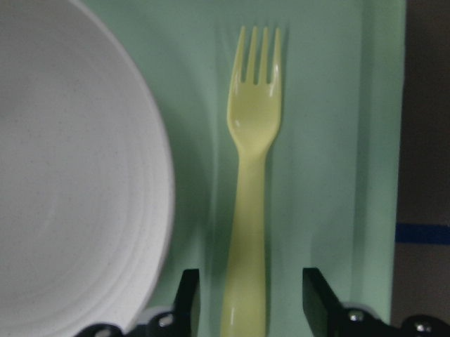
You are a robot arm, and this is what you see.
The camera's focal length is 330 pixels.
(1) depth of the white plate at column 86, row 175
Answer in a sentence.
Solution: The white plate at column 86, row 175 appears at a camera distance of 16.0 centimeters.
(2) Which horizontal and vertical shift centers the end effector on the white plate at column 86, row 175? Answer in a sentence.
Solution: The sideways and vertical offset from the gripper's axis to the white plate at column 86, row 175 is 8.1 centimeters left and 5.4 centimeters up.
